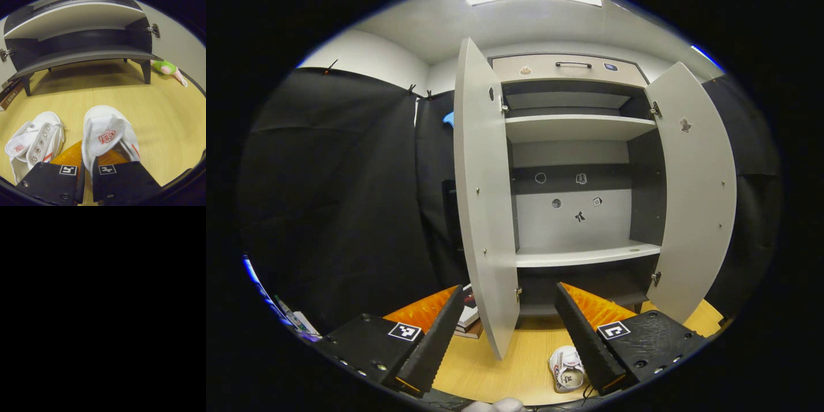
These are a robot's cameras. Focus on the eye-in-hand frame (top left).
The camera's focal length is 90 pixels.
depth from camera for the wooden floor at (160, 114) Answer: Depth: 0.211 meters.
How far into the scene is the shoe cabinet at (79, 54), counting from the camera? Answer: About 0.221 meters from the camera.
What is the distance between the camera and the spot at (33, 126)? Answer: 0.137 meters or so.
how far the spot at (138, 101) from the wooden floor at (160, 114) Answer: roughly 0.078 meters
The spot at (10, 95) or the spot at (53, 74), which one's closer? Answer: The nearer one is the spot at (10, 95).
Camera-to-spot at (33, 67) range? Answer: 0.192 meters from the camera.
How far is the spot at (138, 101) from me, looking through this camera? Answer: 0.250 meters, roughly.
